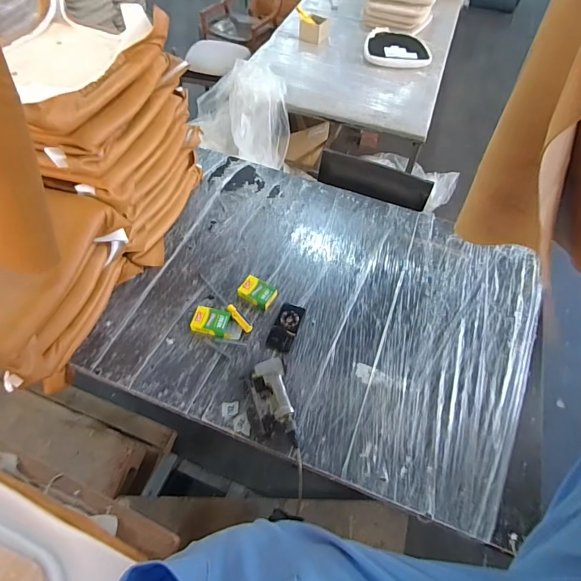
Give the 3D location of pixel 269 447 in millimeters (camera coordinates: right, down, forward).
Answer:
(-56, 426, 1023)

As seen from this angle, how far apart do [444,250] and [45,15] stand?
1.501 m

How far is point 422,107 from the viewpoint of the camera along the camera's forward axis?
2.156 meters

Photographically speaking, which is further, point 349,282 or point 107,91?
point 349,282

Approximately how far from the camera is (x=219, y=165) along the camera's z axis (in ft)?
5.349

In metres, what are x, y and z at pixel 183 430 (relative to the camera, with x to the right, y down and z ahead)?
(-0.489, 0.641, 1.725)

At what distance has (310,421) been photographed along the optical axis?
1.071m

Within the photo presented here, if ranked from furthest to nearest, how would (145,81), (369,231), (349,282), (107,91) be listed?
(369,231), (349,282), (145,81), (107,91)

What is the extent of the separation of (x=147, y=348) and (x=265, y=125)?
150.0 cm

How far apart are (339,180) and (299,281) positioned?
0.608 m

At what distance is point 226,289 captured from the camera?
129.8 centimetres

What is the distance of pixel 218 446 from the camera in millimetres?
1729

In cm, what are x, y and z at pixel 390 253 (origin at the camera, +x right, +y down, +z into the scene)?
(37.5, -13.7, 141.4)

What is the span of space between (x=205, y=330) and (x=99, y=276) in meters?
0.359

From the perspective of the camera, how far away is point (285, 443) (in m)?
1.020

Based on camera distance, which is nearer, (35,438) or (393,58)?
(35,438)

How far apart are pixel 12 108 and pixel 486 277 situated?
1408mm

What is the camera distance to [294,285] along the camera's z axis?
4.311 ft

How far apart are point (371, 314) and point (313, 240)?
0.371 m

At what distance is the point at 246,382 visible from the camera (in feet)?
3.629

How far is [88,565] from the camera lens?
54.2 centimetres

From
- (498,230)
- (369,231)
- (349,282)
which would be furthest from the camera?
(369,231)

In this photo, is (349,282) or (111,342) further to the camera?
(349,282)
